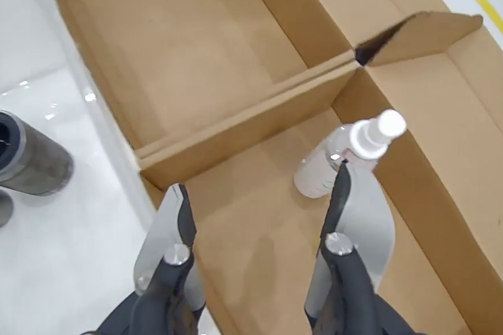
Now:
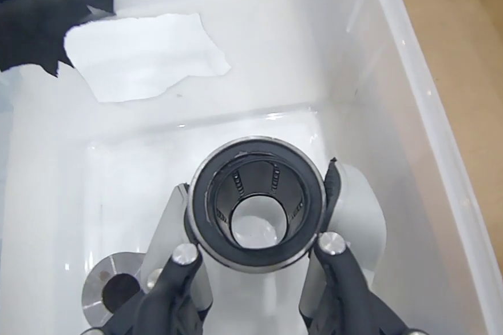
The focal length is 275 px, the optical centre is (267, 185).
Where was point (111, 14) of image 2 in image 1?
out of view
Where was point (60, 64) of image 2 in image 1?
out of view
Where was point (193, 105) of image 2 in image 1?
out of view
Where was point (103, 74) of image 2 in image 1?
out of view
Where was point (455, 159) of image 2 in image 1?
[75, 61]
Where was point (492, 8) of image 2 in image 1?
out of view
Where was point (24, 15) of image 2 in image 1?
out of view
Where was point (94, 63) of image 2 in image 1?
out of view
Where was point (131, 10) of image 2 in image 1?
out of view
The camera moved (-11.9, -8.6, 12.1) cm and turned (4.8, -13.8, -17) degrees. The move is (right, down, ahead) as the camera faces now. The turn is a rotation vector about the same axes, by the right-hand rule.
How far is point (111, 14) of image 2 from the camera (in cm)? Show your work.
In image 1: out of view, so can't triangulate
Depth by eye ~ 11.2 cm
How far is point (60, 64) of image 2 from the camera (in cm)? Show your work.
In image 1: out of view, so can't triangulate
Depth by eye ~ 12.8 cm
